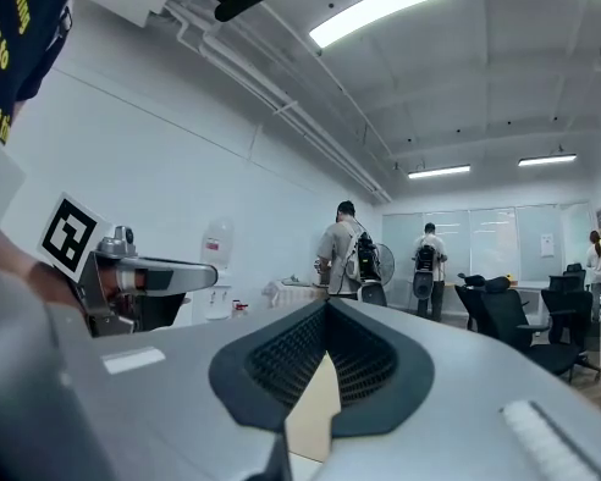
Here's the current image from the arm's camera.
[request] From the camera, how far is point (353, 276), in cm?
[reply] approximately 145.3 cm
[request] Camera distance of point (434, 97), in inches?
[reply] approximately 74.1 in
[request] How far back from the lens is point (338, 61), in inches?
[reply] approximately 70.1 in
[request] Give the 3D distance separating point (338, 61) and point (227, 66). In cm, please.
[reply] approximately 156.9 cm
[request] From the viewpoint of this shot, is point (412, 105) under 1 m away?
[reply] no
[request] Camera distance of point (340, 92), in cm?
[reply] approximately 231.3 cm
